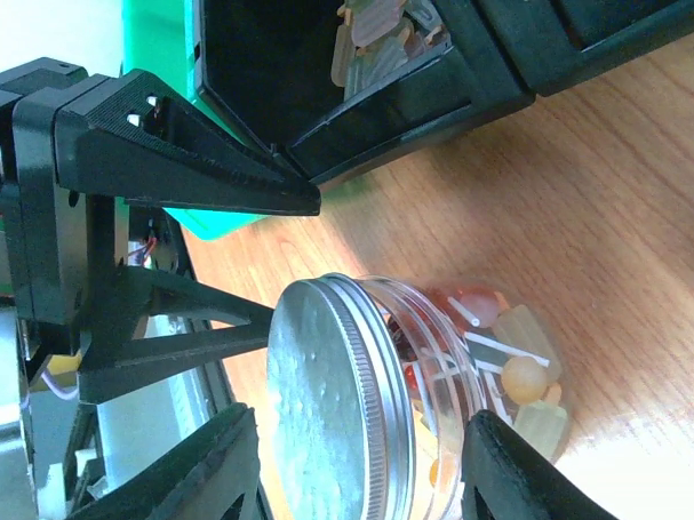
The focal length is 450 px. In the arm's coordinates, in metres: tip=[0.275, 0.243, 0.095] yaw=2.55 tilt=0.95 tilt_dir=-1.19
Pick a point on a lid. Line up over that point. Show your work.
Lid: pixel (344, 437)
Spot straight below the gripper: (444, 410)
Gap right in the picture ~ -0.018 m
Gap up in the picture ~ -0.009 m
Picture right, in the arm's axes = (cos(yaw), sin(yaw)) = (cos(2.55), sin(2.55)) = (-0.830, 0.558)
Picture up, in the arm's axes = (-sin(yaw), cos(yaw)) = (-0.558, -0.830)
Move = gap right * picture right + gap up * picture up = -0.018 * (-0.830, 0.558) + (-0.009) * (-0.558, -0.830) = (0.020, -0.003) m
New position = tip + move = (0.275, 0.243) + (0.020, -0.003) = (0.295, 0.240) m
Length of the move = sqrt(0.020**2 + (-0.003)**2) = 0.02022 m
Lined up before moving (within 0.02 m)? 0.02022 >= 0.02, so no
